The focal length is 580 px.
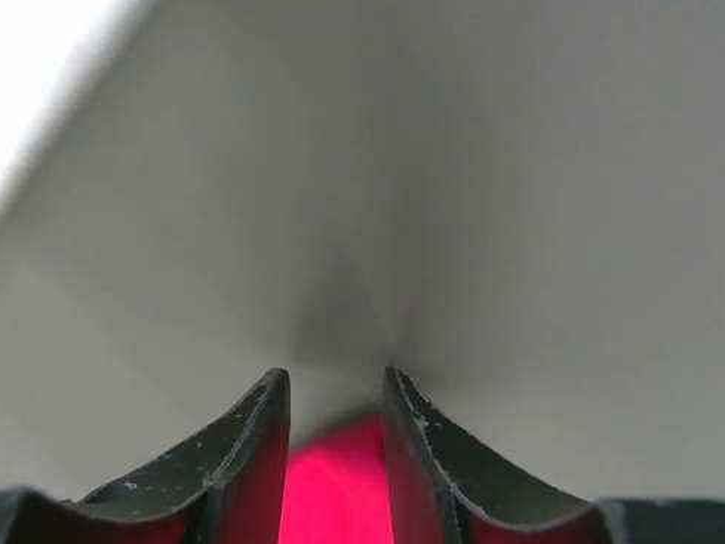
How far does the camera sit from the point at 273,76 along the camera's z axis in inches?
5.06

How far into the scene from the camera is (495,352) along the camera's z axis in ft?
0.460

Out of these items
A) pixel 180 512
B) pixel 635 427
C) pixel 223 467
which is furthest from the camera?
pixel 635 427

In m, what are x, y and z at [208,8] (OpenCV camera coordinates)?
(-0.033, -0.057, 0.126)

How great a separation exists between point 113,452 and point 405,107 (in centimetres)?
13.9

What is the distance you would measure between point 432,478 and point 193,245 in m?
0.093

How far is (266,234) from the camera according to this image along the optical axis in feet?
0.467

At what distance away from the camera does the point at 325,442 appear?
6.30 inches

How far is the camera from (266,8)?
124mm

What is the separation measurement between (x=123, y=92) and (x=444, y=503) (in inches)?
4.64

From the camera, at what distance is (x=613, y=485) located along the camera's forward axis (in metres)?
0.146

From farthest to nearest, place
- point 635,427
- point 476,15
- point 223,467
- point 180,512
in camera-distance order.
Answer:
1. point 635,427
2. point 476,15
3. point 223,467
4. point 180,512

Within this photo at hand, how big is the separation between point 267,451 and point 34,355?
0.360ft

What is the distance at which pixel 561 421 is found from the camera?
0.143 m

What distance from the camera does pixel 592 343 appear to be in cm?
13.4

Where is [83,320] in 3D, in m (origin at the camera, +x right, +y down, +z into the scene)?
(-0.080, 0.014, 0.164)

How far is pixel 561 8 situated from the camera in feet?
0.370

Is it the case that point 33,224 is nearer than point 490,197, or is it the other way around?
point 490,197

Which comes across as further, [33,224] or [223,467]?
[33,224]

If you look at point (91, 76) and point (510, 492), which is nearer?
point (510, 492)

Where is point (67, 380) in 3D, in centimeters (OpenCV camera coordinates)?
(-9.0, 3.3, 17.3)

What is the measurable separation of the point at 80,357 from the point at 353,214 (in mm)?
96
